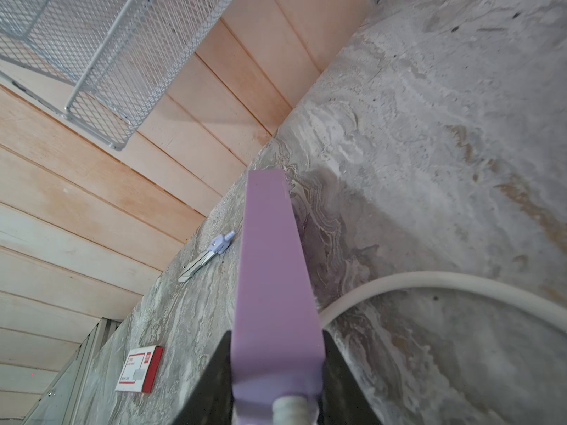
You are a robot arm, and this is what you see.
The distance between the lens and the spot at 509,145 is 12.8 cm.
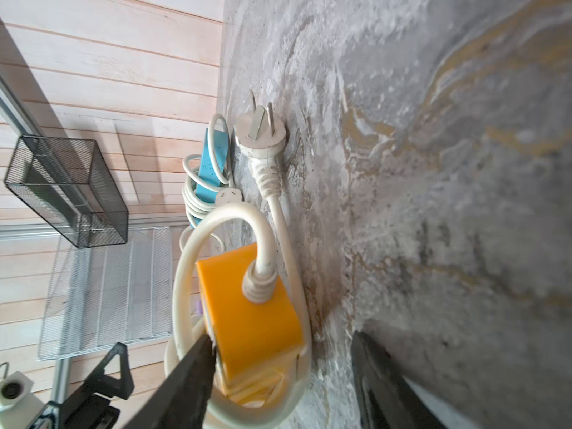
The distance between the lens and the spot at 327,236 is 11.9 cm.
